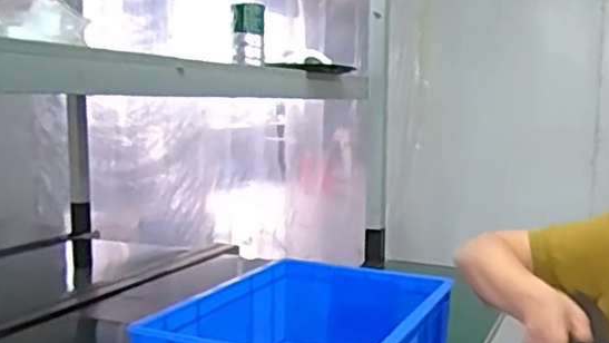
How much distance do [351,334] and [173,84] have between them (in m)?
0.507

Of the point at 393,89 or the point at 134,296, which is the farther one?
the point at 393,89

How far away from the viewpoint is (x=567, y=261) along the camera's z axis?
41.52 inches

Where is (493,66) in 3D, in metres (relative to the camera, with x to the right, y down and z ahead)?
(0.769, -0.428, 2.792)

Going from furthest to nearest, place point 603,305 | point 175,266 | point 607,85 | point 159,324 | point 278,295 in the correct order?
point 607,85
point 175,266
point 278,295
point 603,305
point 159,324

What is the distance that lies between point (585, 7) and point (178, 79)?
1.956m

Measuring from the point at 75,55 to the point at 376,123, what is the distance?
42.34 inches

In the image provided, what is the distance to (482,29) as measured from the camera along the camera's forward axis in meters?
2.740

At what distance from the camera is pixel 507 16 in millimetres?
2684

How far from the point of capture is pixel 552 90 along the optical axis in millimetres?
2725

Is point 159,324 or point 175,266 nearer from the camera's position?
point 159,324

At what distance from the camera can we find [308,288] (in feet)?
3.944

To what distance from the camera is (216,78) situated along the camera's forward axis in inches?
45.23

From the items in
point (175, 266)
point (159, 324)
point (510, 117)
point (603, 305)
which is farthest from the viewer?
point (510, 117)

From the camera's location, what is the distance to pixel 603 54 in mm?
2551

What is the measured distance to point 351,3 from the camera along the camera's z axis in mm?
2761

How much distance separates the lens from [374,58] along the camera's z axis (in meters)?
1.747

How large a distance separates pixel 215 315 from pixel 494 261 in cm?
41.7

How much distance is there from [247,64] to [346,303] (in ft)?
1.549

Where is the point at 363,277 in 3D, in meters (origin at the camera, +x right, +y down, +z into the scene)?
(0.098, 0.177, 1.149)

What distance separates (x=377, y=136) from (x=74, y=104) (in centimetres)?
93.1

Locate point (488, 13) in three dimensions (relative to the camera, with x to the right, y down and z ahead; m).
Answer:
(0.721, -0.618, 2.707)
